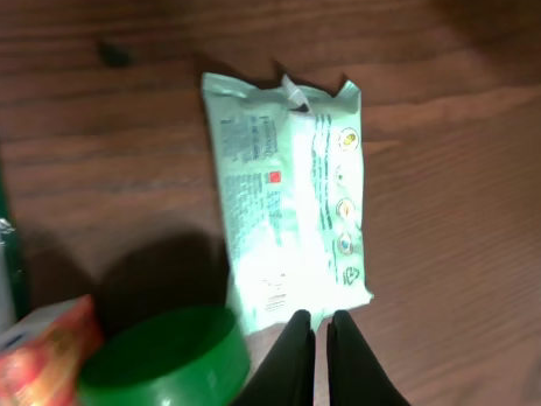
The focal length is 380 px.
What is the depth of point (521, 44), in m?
0.258
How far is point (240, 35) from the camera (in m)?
0.193
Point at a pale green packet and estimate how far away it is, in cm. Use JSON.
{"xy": [285, 127], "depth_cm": 18.1}
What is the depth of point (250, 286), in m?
0.182
